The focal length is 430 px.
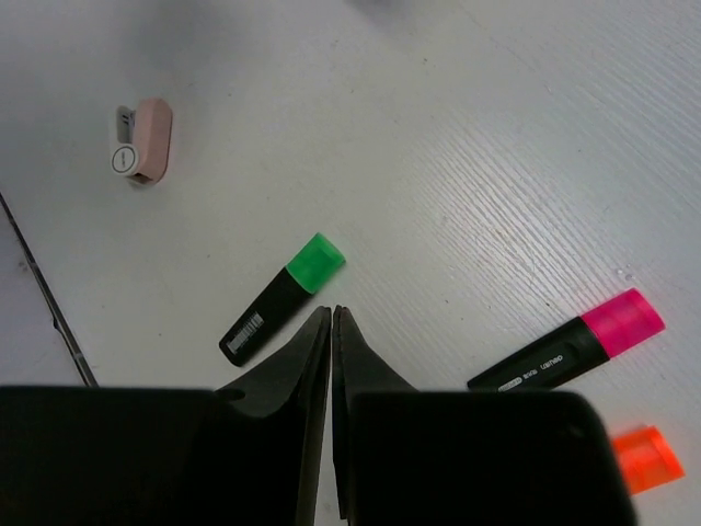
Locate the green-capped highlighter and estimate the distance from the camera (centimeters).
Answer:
[283,298], 28.1 centimeters

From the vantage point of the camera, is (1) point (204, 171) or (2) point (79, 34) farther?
(2) point (79, 34)

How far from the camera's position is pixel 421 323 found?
0.267 metres

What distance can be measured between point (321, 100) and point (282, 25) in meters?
0.075

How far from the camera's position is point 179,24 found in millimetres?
359

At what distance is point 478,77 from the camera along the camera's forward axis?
278 mm

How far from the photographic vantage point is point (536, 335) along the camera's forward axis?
248 mm

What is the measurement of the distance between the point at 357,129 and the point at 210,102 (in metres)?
0.127

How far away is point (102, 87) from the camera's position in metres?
0.374

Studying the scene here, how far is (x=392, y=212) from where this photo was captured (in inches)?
11.12

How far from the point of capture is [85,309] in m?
0.344

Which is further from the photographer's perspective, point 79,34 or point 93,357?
point 79,34

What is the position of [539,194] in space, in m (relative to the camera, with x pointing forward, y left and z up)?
(0.258, -0.114, 0.045)

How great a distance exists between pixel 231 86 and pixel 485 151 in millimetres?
202

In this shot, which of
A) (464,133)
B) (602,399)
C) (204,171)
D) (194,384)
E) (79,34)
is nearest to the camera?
(602,399)

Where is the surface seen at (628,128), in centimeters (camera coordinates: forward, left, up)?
(24.9, -16.3, 8.3)

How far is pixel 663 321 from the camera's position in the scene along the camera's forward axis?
0.229 metres

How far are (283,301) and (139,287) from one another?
13.1cm
